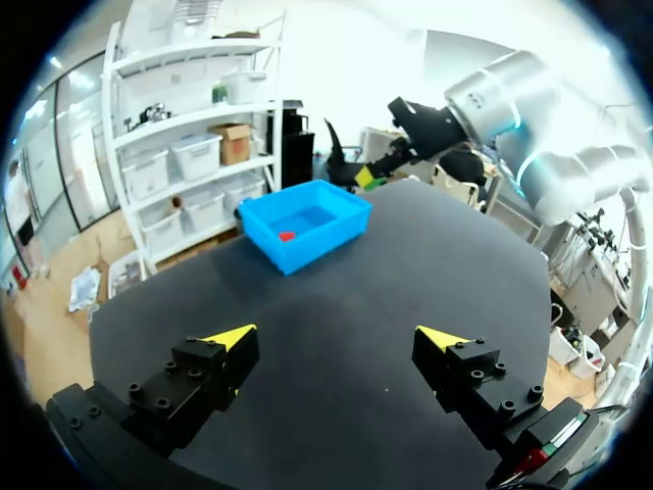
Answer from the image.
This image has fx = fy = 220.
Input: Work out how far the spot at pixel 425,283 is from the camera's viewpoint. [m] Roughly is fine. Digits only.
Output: 0.39
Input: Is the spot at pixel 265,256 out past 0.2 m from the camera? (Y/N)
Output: Y.
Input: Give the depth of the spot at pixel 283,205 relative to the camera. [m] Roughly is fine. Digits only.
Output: 0.48
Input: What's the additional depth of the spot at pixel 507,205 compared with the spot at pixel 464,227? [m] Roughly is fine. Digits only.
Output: 1.71
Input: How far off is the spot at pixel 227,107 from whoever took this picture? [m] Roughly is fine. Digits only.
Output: 0.99
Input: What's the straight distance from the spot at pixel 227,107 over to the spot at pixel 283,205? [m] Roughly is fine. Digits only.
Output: 1.09
